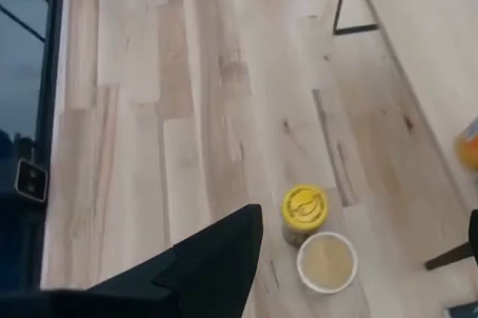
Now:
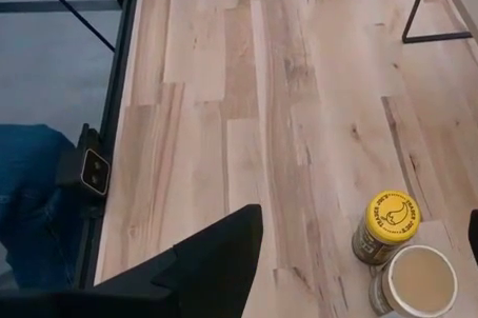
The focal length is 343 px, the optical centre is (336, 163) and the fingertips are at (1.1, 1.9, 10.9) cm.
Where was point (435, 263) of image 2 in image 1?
[337, 246]
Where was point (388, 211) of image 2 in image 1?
[299, 204]
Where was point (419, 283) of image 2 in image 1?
[323, 265]
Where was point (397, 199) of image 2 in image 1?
[308, 193]
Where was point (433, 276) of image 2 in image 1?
[335, 258]
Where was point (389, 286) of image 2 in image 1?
[298, 270]
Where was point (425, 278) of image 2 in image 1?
[329, 260]
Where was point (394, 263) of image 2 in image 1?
[302, 251]
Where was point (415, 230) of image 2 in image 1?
[324, 218]
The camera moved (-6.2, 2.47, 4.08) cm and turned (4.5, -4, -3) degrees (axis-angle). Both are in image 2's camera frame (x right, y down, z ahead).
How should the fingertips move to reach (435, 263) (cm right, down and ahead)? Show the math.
In image 1: (337, 246)
Lens distortion: small
Without the rotation = (337, 246) rotated by (-4.5, 4, 3) degrees = (356, 276)
Shift in x = 356 - 435 = -79 px
Pixels from centre = 356 - 336 = 20 px
Depth = (focal length * move right - pixels from centre * move ahead) / shift = (343 * (-6.2) - 20 * 4.08) / (-79) = (-2126.6 - 81.6) / (-79) = -2208.2 / (-79) = 28.0 cm
Right of the camera = (x - centre x) * depth / focal length = (435 - 336) * 28.0 / 343 = 8.1 cm
Down from the camera = (y - centre y) * depth / focal length = (263 - 163) * 28.0 / 343 = 8.2 cm
From the fingertips = (right, down, depth) - fingertips = (8.1, 8.2, 28.0) - (1.1, 1.9, 10.9) = (7.0, 6.3, 17.1) cm
Would closing now pinch that exact spot? no
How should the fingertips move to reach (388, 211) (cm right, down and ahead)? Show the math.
In image 1: (299, 204)
Lens distortion: small
Without the rotation = (299, 204) rotated by (-4.5, 4, 3) degrees = (320, 230)
Shift in x = 320 - 388 = -68 px
Pixels from centre = 320 - 336 = -16 px
Depth = (focal length * move right - pixels from centre * move ahead) / shift = (343 * (-6.2) - (-16) * 4.08) / (-68) = (-2126.6 - (-65.28)) / (-68) = -2061.32 / (-68) = 30.3 cm
Right of the camera = (x - centre x) * depth / focal length = (388 - 336) * 30.3 / 343 = 4.6 cm
Down from the camera = (y - centre y) * depth / focal length = (211 - 163) * 30.3 / 343 = 4.2 cm
From the fingertips = (right, down, depth) - fingertips = (4.6, 4.2, 30.3) - (1.1, 1.9, 10.9) = (3.5, 2.3, 19.4) cm
Would closing now pinch that exact spot? no
